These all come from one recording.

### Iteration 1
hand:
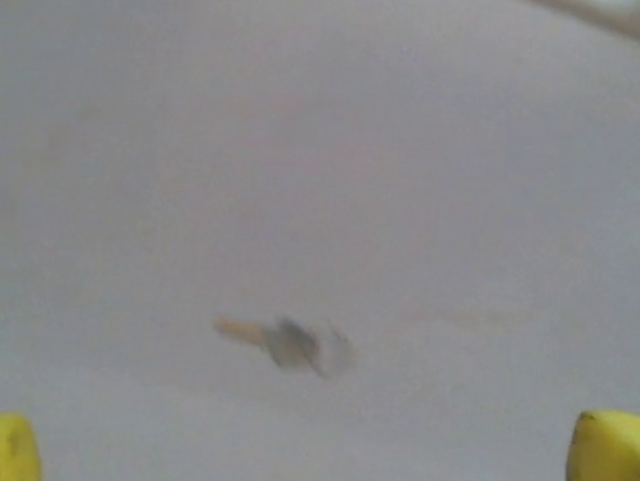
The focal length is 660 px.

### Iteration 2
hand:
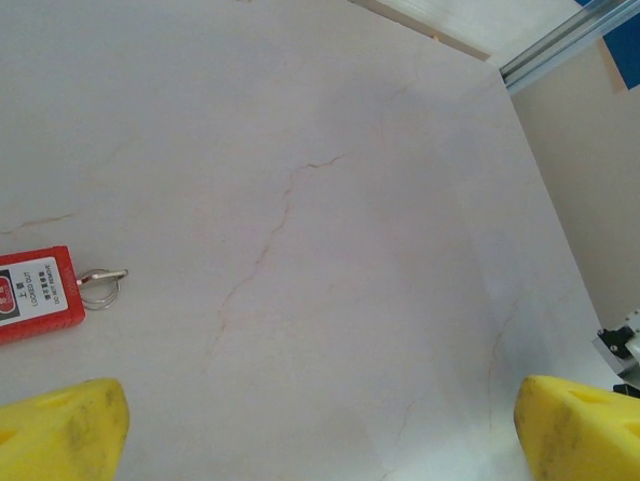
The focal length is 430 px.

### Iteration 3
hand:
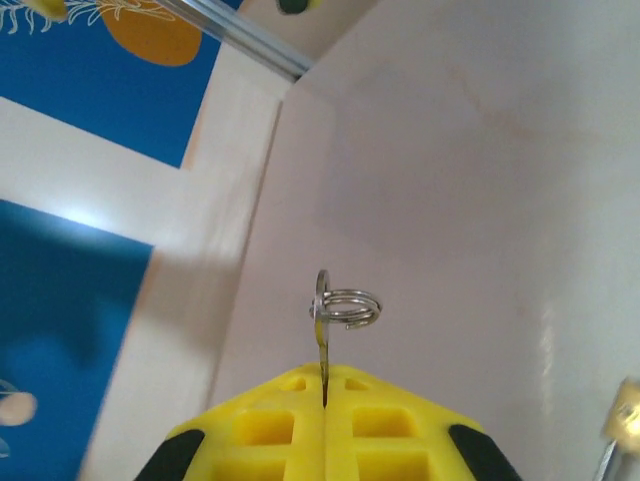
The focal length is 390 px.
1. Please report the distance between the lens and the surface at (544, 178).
23.3cm
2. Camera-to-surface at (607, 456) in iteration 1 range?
8.7cm
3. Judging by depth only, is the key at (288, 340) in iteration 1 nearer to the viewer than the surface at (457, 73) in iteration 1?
yes
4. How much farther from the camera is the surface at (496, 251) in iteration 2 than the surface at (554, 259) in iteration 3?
28.0cm
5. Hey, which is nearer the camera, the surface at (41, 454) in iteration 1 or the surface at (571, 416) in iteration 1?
the surface at (41, 454) in iteration 1
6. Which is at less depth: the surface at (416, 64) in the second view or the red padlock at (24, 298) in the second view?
the red padlock at (24, 298) in the second view
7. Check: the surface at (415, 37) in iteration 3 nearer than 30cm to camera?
no
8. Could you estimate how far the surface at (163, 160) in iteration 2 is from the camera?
28.1cm
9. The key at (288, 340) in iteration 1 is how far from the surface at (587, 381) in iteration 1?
18.0cm
